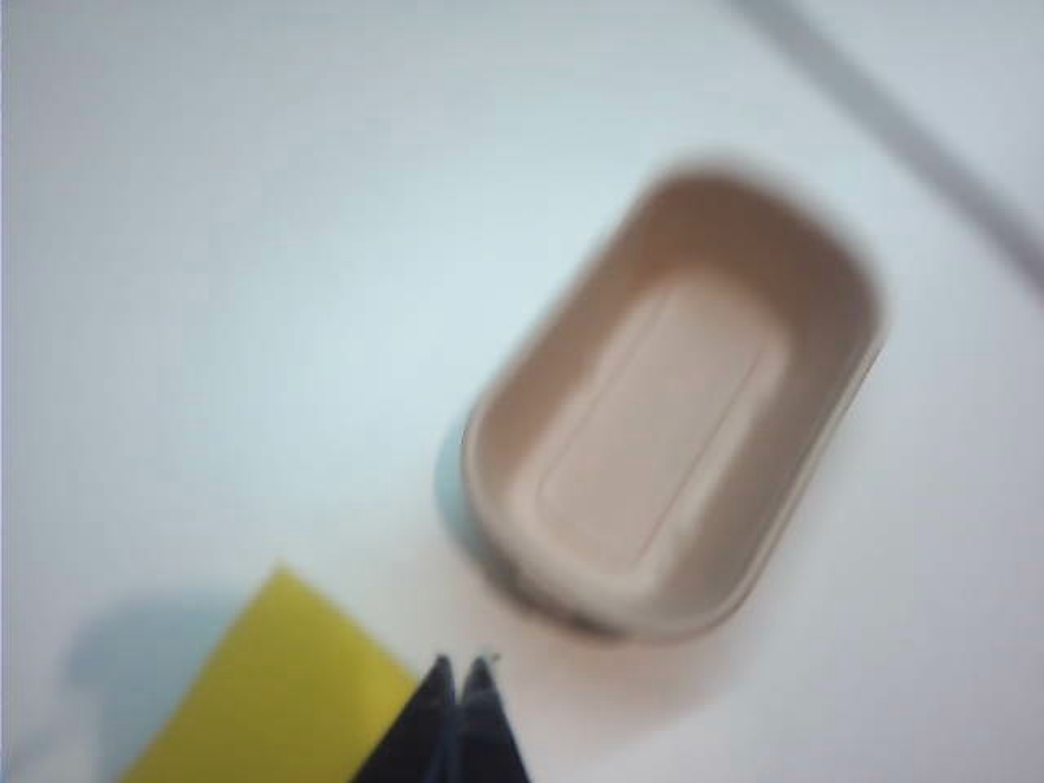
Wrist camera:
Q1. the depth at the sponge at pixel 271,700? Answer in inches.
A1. approximately 9.3 inches

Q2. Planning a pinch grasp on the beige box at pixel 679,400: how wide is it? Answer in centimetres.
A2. approximately 11.8 centimetres

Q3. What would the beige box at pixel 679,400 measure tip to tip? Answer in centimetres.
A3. approximately 19.8 centimetres

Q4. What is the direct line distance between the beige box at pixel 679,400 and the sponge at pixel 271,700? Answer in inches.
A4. approximately 7.8 inches

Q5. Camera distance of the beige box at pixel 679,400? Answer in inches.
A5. approximately 13.0 inches

